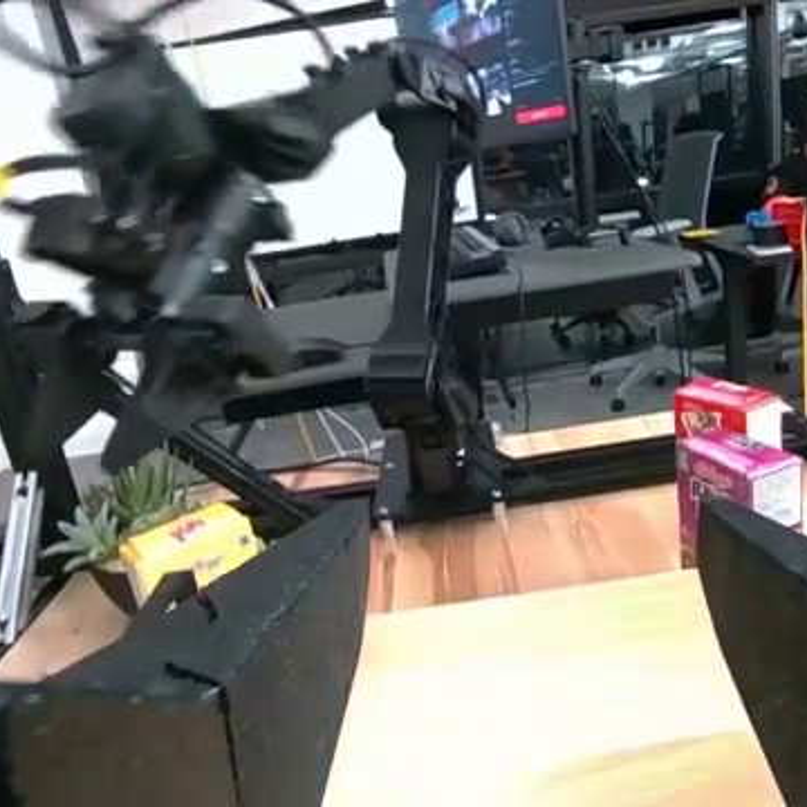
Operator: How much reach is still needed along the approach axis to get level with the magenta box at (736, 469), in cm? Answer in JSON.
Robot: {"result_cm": 31.2}
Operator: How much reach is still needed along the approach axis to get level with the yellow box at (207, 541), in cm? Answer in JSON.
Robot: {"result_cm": 30.0}
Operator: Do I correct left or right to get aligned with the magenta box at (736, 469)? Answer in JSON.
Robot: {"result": "right"}
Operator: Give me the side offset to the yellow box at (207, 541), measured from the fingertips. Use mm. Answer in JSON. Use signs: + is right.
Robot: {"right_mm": -177}
